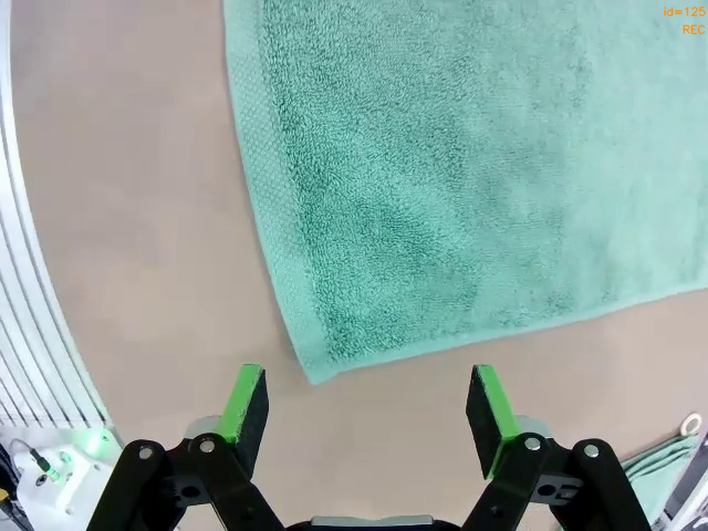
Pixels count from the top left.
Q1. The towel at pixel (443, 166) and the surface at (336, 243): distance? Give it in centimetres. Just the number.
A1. 6.2

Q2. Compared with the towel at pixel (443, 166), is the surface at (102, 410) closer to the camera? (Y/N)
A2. N

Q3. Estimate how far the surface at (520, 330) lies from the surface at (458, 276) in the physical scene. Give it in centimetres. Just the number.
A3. 5.8

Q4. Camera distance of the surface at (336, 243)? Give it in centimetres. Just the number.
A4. 19.0

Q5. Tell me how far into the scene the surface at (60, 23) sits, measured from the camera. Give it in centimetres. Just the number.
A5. 13.0

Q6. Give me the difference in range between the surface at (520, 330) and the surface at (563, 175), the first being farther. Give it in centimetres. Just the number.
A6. 3.3

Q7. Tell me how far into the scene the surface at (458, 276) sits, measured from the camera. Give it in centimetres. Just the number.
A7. 20.3

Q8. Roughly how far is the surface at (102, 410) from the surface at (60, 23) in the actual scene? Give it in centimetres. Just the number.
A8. 40.3

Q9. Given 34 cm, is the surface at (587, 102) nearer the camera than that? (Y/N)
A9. Y

